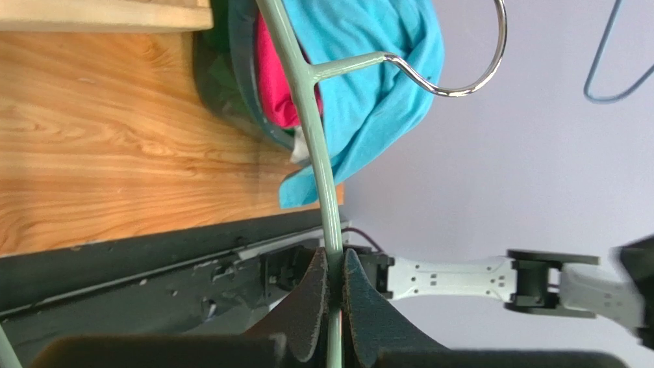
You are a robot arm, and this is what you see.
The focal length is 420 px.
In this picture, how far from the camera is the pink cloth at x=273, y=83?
approx. 36.7 centimeters
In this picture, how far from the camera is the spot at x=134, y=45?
approx. 35.1 centimeters
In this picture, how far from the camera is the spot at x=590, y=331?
approx. 77.2 centimeters
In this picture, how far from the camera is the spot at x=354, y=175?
approx. 92.9 centimeters
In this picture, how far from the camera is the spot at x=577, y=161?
approx. 78.4 centimeters
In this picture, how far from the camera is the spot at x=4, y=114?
approx. 25.7 centimeters
